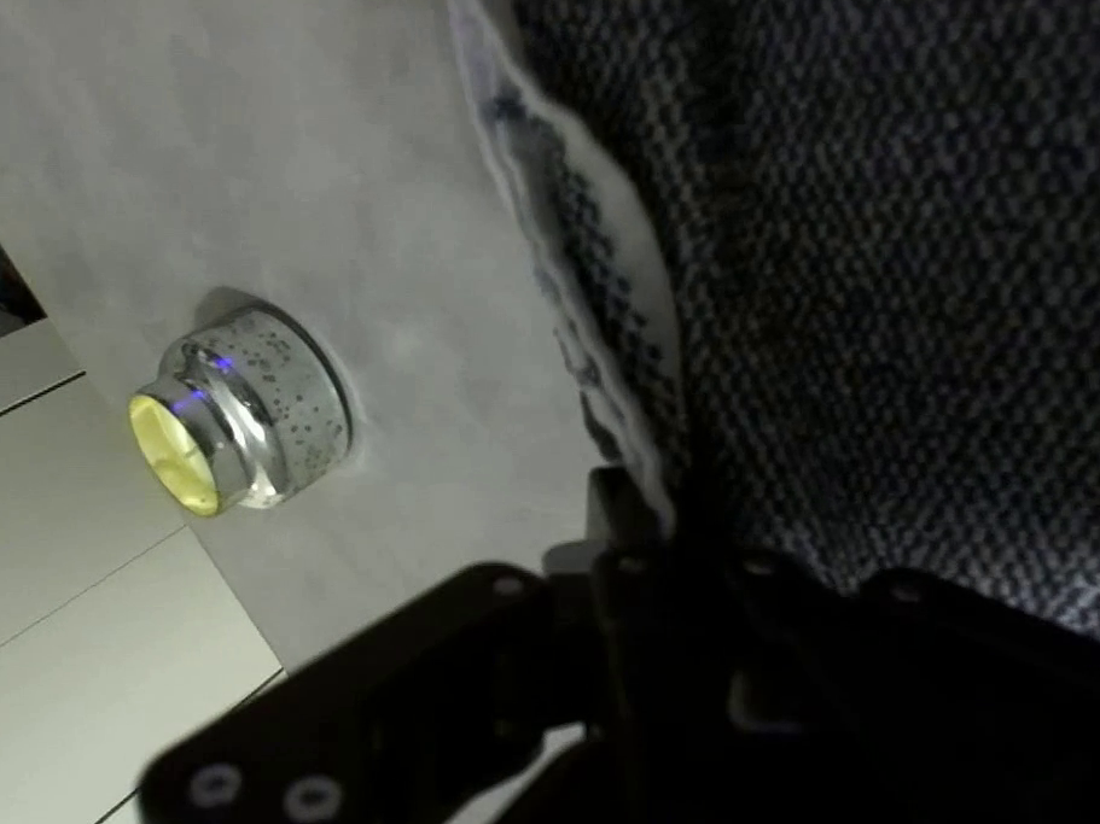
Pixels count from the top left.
What's the grasp width for the silver candle jar @ (257, 413)? The silver candle jar @ (257, 413): about 8.9 centimeters.
Give the depth of the towel @ (964, 292) relative to the camera. Looks like 15.4 centimeters.
Tell me how far into the scene the silver candle jar @ (257, 413) sits, measured from the camera. It's roughly 34.8 centimeters from the lens.
Say how far the silver candle jar @ (257, 413) is from the towel @ (964, 292). About 26.1 centimeters apart.
